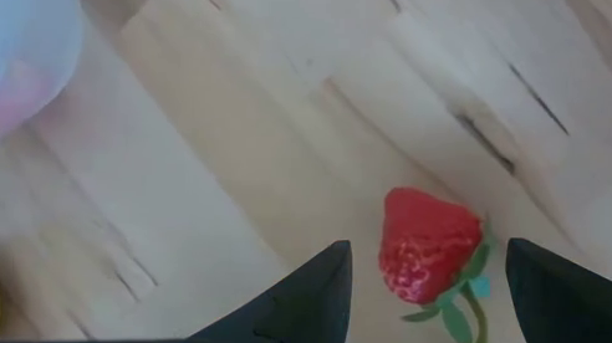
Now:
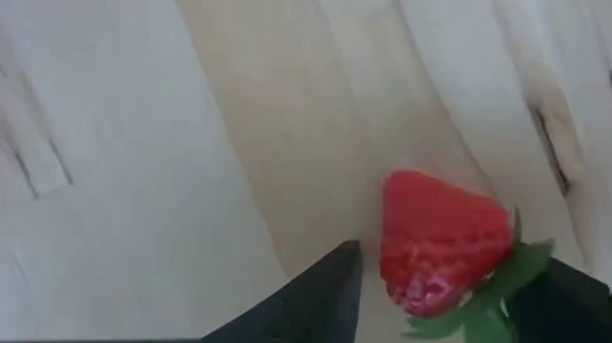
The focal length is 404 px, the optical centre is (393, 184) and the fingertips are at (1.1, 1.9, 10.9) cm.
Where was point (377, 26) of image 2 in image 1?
[320, 100]
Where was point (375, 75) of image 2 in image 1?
[331, 135]
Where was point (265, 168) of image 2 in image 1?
[274, 224]
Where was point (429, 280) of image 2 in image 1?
[414, 269]
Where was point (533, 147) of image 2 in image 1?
[474, 147]
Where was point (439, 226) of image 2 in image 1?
[420, 226]
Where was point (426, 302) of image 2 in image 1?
[413, 288]
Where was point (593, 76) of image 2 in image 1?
[498, 73]
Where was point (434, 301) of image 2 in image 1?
[419, 286]
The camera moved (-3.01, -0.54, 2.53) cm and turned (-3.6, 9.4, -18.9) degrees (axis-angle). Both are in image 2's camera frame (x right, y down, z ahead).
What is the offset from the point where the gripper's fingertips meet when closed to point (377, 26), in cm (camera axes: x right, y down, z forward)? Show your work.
In image 1: (320, 100)
Lens distortion: small
Corrected for the turn = (320, 100) rotated by (3.6, -9.4, 18.9) degrees = (286, 38)
Shift in x = 286 - 377 = -91 px
Pixels from centre = 286 - 393 = -107 px
Depth = (focal length * move right - pixels from centre * move ahead) / shift = (404 * (-3.01) - (-107) * 2.53) / (-91) = (-1216.04 - (-270.71)) / (-91) = -945.33 / (-91) = 10.4 cm
Right of the camera = (x - centre x) * depth / focal length = (377 - 393) * 10.4 / 404 = -0.4 cm
Down from the camera = (y - centre y) * depth / focal length = (26 - 184) * 10.4 / 404 = -4.1 cm
Offset = (right, down, depth) - fingertips = (-0.4, -4.1, 10.4) - (1.1, 1.9, 10.9) = (-1.5, -6.0, -0.5) cm
Would closing now pinch that exact spot? no
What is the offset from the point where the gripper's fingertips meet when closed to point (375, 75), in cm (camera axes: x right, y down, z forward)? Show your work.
In image 1: (331, 135)
Lens distortion: small
Corrected for the turn = (331, 135) rotated by (3.6, -9.4, 18.9) degrees = (286, 78)
Shift in x = 286 - 375 = -89 px
Pixels from centre = 286 - 393 = -107 px
Depth = (focal length * move right - pixels from centre * move ahead) / shift = (404 * (-3.01) - (-107) * 2.53) / (-89) = (-1216.04 - (-270.71)) / (-89) = -945.33 / (-89) = 10.6 cm
Right of the camera = (x - centre x) * depth / focal length = (375 - 393) * 10.6 / 404 = -0.5 cm
Down from the camera = (y - centre y) * depth / focal length = (75 - 184) * 10.6 / 404 = -2.9 cm
Offset = (right, down, depth) - fingertips = (-0.5, -2.9, 10.6) - (1.1, 1.9, 10.9) = (-1.6, -4.8, -0.3) cm
Would closing now pinch that exact spot? no
